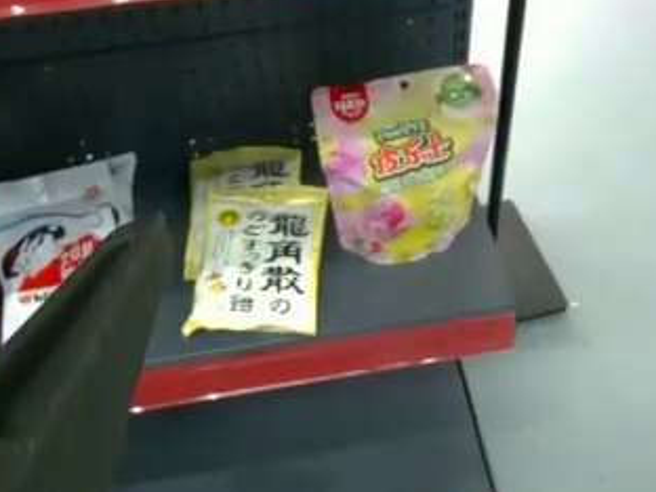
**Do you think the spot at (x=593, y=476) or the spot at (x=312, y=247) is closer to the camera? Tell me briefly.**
the spot at (x=312, y=247)

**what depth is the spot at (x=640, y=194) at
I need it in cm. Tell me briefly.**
Roughly 149.3 cm from the viewpoint.

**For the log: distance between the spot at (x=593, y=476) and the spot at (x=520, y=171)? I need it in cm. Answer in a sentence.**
It's about 71.0 cm.

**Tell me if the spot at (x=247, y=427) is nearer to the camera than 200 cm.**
Yes

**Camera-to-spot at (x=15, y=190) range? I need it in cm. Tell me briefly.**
About 77.2 cm from the camera.

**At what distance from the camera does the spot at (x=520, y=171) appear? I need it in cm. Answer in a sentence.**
The depth is 154.7 cm.

